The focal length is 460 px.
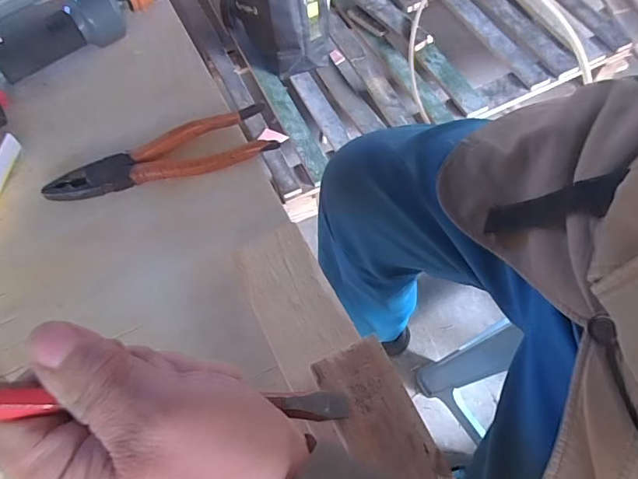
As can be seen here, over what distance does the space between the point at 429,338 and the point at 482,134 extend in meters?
0.559

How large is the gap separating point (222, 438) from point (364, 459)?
0.132 meters

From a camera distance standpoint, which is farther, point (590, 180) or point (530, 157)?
point (530, 157)

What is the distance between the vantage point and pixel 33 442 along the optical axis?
0.527 feet

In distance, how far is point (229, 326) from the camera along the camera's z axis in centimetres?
33.4

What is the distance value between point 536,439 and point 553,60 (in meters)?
0.994

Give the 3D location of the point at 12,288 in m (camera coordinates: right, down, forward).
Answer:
(-0.238, 0.038, 0.357)

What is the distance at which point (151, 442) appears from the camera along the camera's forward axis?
151 mm

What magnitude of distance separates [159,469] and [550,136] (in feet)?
1.427

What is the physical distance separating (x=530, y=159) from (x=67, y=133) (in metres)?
0.436

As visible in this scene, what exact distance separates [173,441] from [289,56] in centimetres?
104.8

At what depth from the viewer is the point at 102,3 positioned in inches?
17.40

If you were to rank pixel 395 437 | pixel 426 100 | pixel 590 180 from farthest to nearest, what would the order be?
pixel 426 100 → pixel 590 180 → pixel 395 437

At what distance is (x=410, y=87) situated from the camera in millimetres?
1086

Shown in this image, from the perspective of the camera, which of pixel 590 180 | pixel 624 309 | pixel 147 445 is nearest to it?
pixel 147 445

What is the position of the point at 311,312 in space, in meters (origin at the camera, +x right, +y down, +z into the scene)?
(-0.005, 0.052, 0.326)

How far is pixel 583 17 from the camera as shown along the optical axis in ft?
3.811

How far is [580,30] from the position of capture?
3.746 ft

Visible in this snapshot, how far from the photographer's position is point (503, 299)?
47.7 centimetres

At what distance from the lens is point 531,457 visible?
0.397 meters

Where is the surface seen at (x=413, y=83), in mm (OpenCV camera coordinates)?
(223, -367, 1080)

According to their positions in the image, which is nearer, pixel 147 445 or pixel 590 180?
pixel 147 445

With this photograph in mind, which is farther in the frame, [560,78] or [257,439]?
[560,78]
